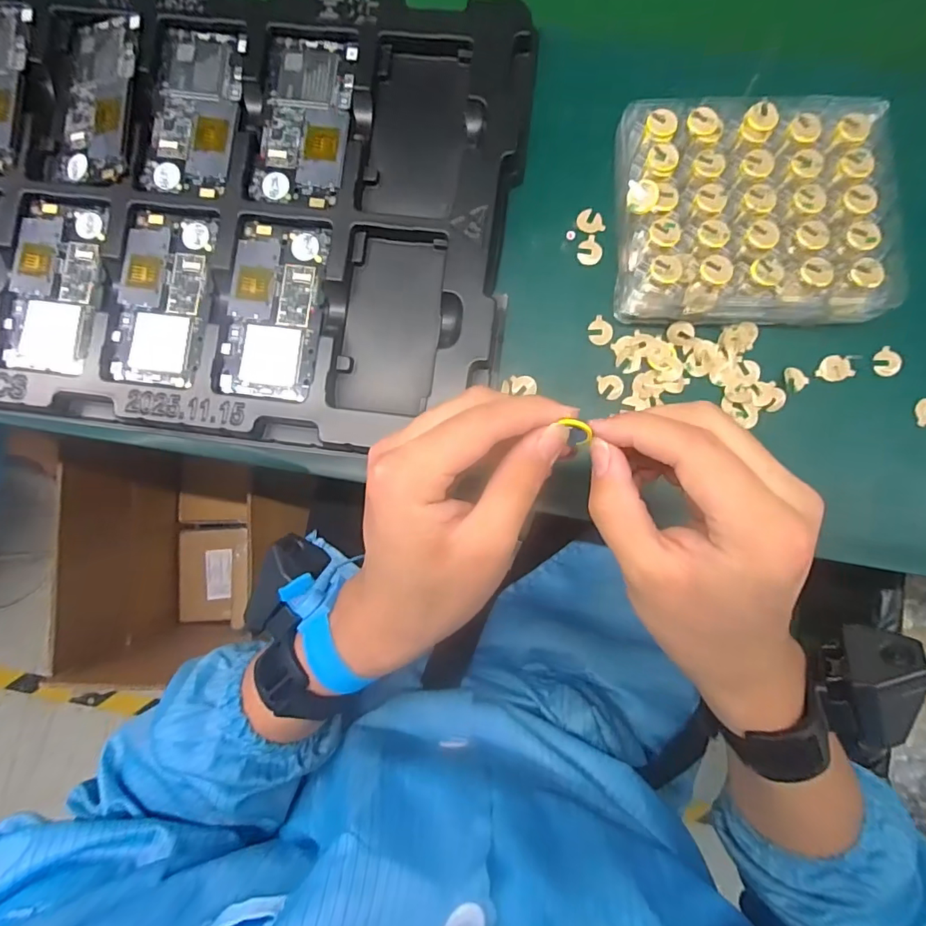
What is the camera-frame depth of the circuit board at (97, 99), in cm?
37.1
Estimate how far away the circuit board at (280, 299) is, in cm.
36.2
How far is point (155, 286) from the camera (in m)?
0.36
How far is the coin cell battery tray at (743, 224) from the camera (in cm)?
34.0
